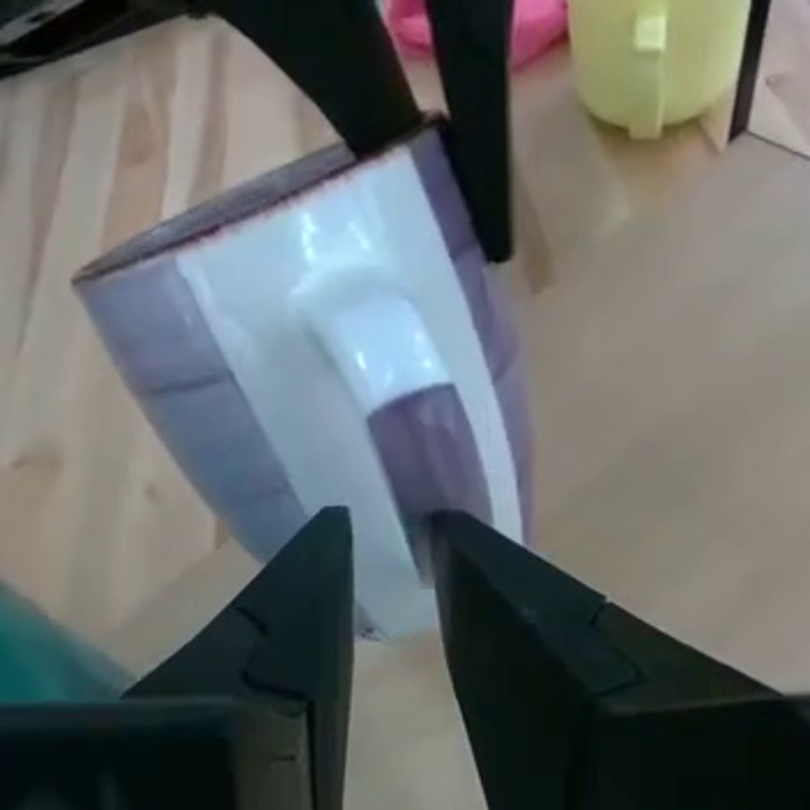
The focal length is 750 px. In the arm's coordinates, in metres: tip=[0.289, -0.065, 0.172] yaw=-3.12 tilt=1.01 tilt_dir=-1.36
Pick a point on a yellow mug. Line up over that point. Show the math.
Yellow mug: at (656, 47)
Where the gripper would land: (526, 771)
Gap right in the image ≈ 0.106 m
Gap up in the image ≈ 0.278 m
Image right, in the arm's axes = (cos(yaw), sin(yaw)) = (cos(-3.12), sin(-3.12)) = (-1.000, -0.022)
Image up, in the arm's axes = (-sin(yaw), cos(yaw)) = (0.022, -1.000)
Move = gap right * image right + gap up * image up = 0.106 * (-1.000, -0.022) + 0.278 * (0.022, -1.000) = (-0.100, -0.280) m
Target = tip + move = (0.289, -0.065) + (-0.100, -0.280) = (0.189, -0.345) m
Distance to move = sqrt((-0.100)^2 + (-0.280)^2) = 0.297 m
Already lined up (within 0.02 m)? 0.297 >= 0.02, so no
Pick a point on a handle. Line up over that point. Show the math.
Handle: at (643, 125)
Where the gripper would land: (526, 771)
Gap right in the image ≈ 0.103 m
Gap up in the image ≈ 0.289 m
Image right, in the arm's axes = (cos(yaw), sin(yaw)) = (cos(-3.12), sin(-3.12)) = (-1.000, -0.022)
Image up, in the arm's axes = (-sin(yaw), cos(yaw)) = (0.022, -1.000)
Move = gap right * image right + gap up * image up = 0.103 * (-1.000, -0.022) + 0.289 * (0.022, -1.000) = (-0.097, -0.291) m
Target = tip + move = (0.289, -0.065) + (-0.097, -0.291) = (0.192, -0.356) m
Distance to move = sqrt((-0.097)^2 + (-0.291)^2) = 0.307 m
Already lined up (within 0.02 m)? 0.307 >= 0.02, so no
